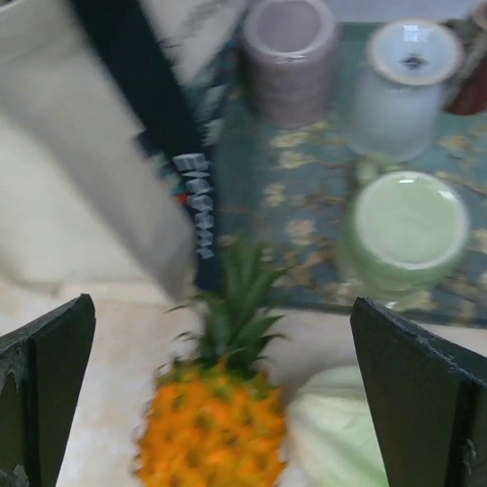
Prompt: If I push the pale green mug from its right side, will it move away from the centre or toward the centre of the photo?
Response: Toward the centre

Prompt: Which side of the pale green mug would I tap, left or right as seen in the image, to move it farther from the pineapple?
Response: Left

